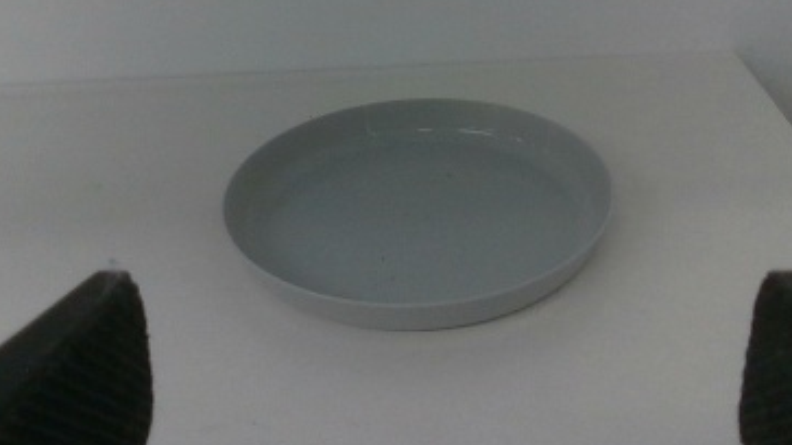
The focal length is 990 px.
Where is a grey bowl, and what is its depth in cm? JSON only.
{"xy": [417, 210], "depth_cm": 49.0}
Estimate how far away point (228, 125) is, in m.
0.594
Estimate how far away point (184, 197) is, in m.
0.523
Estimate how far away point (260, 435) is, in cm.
36.5
